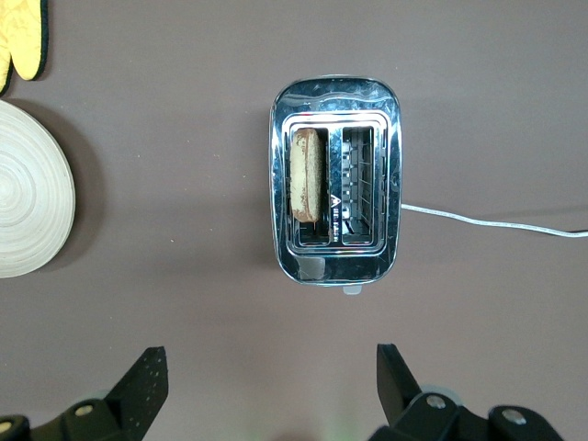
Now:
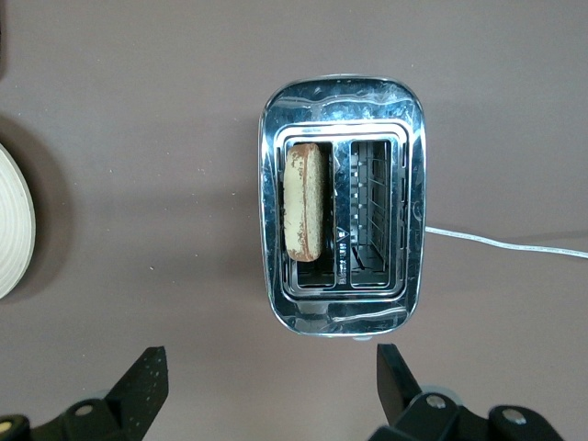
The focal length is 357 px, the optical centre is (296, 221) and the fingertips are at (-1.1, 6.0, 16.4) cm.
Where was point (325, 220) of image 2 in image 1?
[322, 196]
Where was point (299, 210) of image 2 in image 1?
[302, 177]
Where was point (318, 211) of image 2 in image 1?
[316, 184]
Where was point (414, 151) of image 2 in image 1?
[392, 134]
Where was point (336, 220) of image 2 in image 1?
[331, 191]
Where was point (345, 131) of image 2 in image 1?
[338, 120]
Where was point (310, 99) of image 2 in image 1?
[310, 95]
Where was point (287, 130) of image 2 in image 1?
[292, 118]
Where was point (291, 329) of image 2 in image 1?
[294, 279]
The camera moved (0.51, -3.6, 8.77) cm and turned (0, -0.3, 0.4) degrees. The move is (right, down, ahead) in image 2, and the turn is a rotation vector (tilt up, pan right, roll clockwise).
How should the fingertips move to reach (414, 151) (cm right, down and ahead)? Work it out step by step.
In image 1: (392, 134)
Lens distortion: small
Without the rotation = (392, 134) rotated by (0, 0.3, -0.4) degrees = (393, 133)
Parallax in x = 393 − 414 = -21 px
Pixels from centre = 393 − 296 = 97 px
Depth = (focal length × move right − pixels from centre × move ahead) ÷ parallax = (357 × 0.51 − 97 × 8.77) ÷ (-21) = (182.07 − 850.69) ÷ (-21) = -668.62 ÷ (-21) = 31.8 cm
Right of the camera ≈ 10.7 cm
Down from the camera ≈ -6.4 cm
Offset = (right, down, depth) − fingertips = (10.7, -6.4, 31.8) − (-1.1, 6.0, 16.4) = (11.8, -12.4, 15.4) cm
Is that point where the fingertips would close? no
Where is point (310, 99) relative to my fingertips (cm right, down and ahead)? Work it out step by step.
In image 1: (310, 95)
Lens distortion: small
Without the rotation = (310, 95) rotated by (0, 0.3, -0.4) degrees = (311, 95)
Parallax in y = 95 − 99 = -4 px, too small to triangulate
Depth ≈ 31.1 cm
Right of the camera = (x − centre x) × depth ÷ focal length = (310 − 296) × 31.1 ÷ 357 = 1.2 cm
Down from the camera = (y − centre y) × depth ÷ focal length = (99 − 221) × 31.1 ÷ 357 = -10.6 cm
Offset = (right, down, depth) − fingertips = (1.2, -10.6, 31.1) − (-1.1, 6.0, 16.4) = (2.3, -16.6, 14.7) cm
Is that point where the fingertips would close? no
